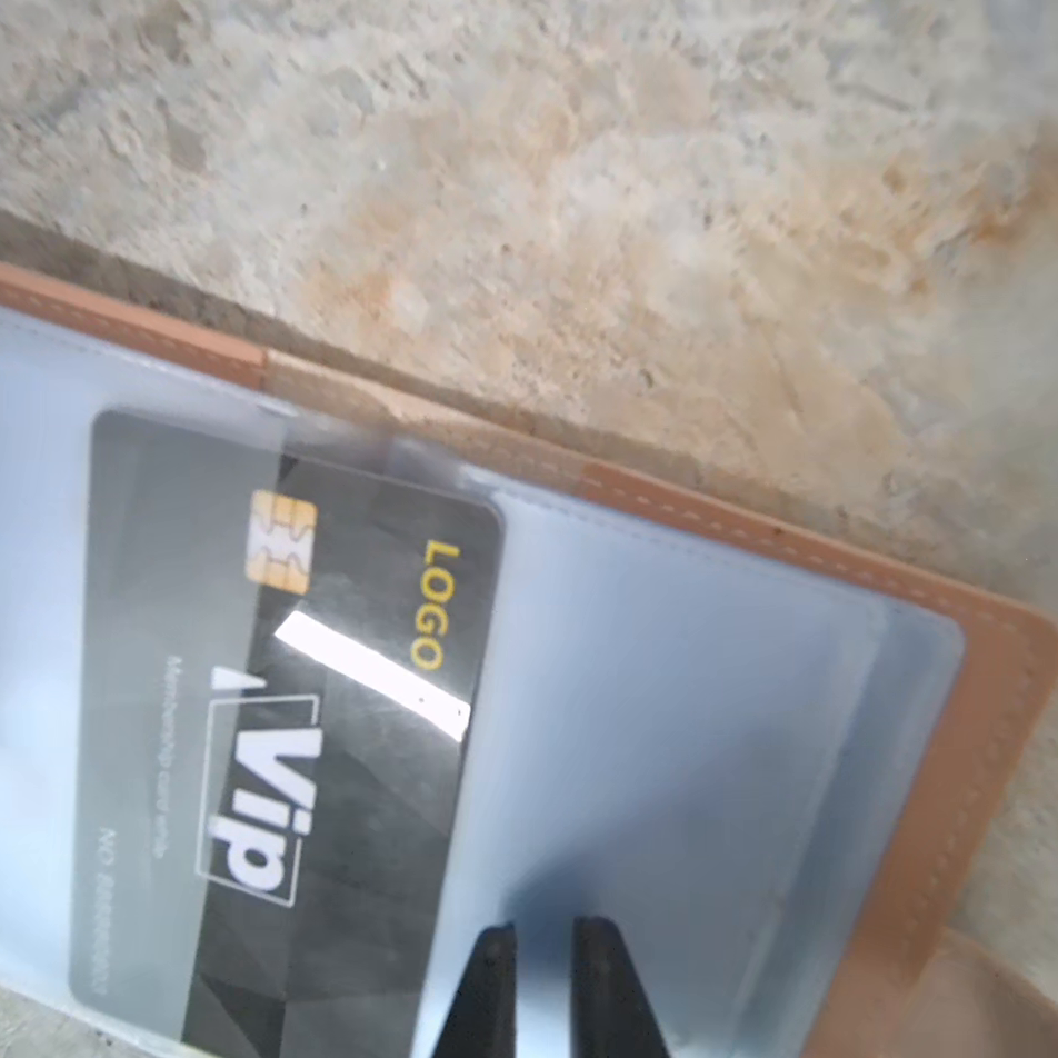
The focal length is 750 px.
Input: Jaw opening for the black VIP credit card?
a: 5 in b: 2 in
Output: b
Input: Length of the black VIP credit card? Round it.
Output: 4 in
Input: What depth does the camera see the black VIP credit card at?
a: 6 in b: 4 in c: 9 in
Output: b
